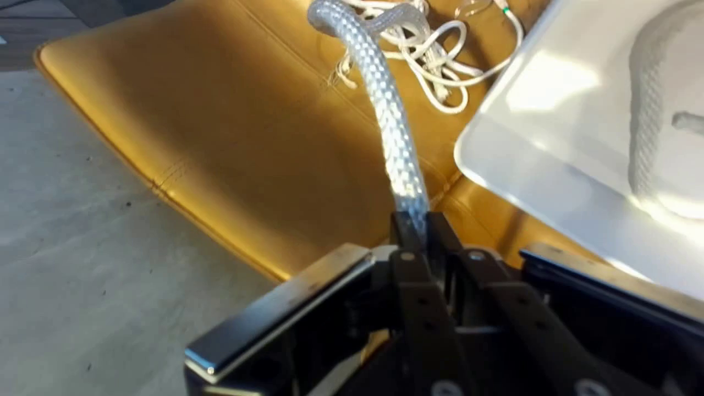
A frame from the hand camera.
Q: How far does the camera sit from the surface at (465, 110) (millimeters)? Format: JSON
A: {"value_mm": 489}
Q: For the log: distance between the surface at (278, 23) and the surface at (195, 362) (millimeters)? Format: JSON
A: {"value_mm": 525}
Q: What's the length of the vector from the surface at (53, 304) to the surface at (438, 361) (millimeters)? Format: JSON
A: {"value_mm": 412}
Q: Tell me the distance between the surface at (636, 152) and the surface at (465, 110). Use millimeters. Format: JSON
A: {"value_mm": 185}
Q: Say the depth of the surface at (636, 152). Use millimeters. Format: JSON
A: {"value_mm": 429}
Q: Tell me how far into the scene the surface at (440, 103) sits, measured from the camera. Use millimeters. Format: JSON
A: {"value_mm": 498}
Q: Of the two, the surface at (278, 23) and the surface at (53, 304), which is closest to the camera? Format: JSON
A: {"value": "surface at (53, 304)"}
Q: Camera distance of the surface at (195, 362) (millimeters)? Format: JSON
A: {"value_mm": 83}
